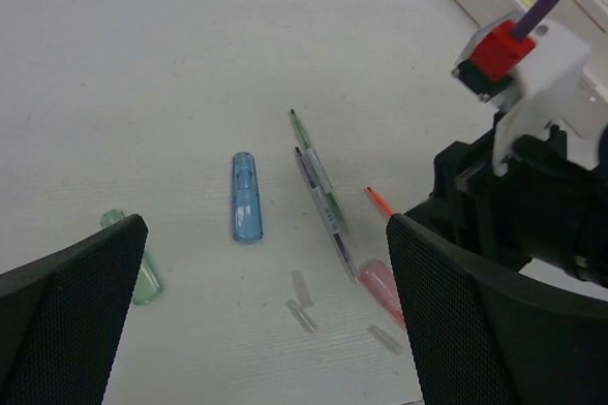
From the hand's current position, the blue cap at pixel column 246, row 207 is to the left.
From the hand's current position, the pen at pixel column 320, row 200 is to the right.
Along where the gripper points, the separation between its tips and the blue cap at pixel column 246, row 207 is 14.6 centimetres.
Depth-wise, along the approach, the pen at pixel column 320, row 200 lies in front of the fingers by 16.6 centimetres.
